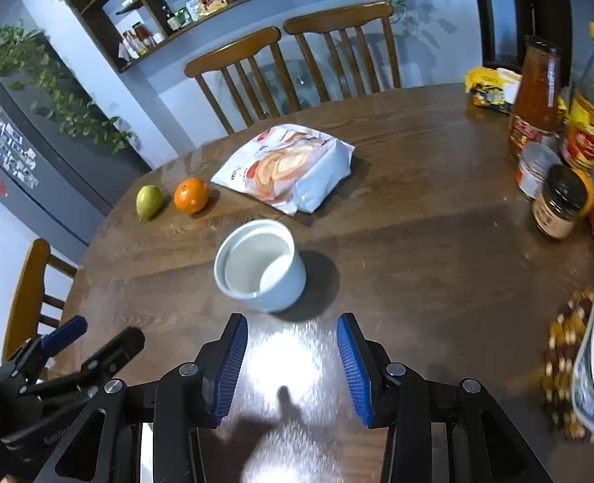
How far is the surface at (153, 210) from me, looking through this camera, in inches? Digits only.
17.6
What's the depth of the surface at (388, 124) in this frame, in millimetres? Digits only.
380
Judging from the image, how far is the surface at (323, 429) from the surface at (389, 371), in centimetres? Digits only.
16.2
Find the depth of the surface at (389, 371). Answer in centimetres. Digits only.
7.7
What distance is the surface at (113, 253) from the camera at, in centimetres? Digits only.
46.2
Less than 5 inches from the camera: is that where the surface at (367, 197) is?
no
